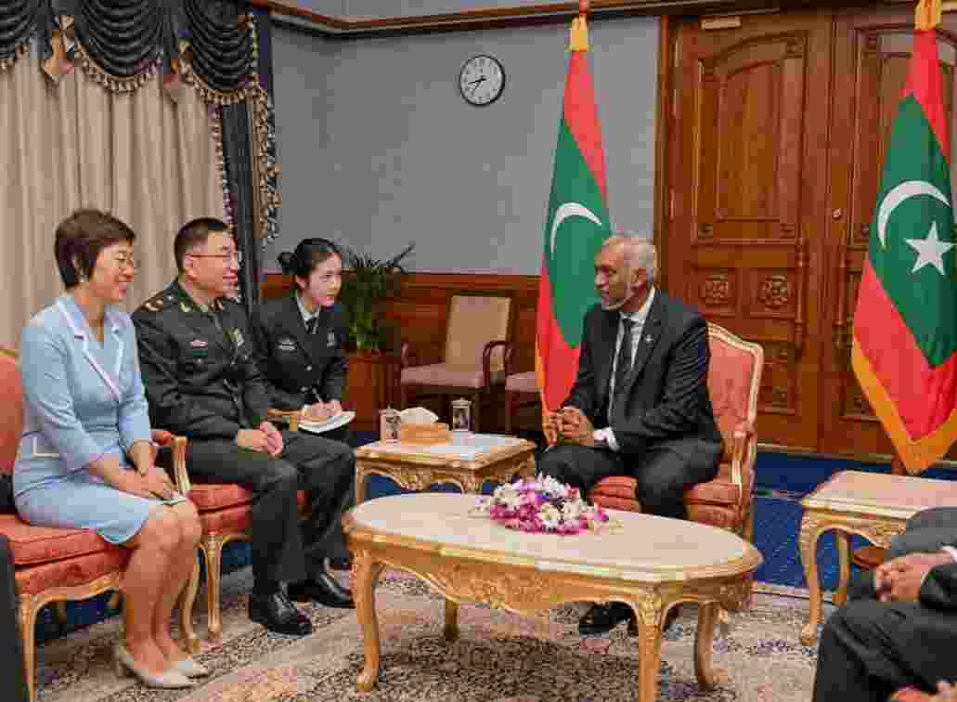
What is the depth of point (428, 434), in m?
4.438
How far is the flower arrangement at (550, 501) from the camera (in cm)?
317.4
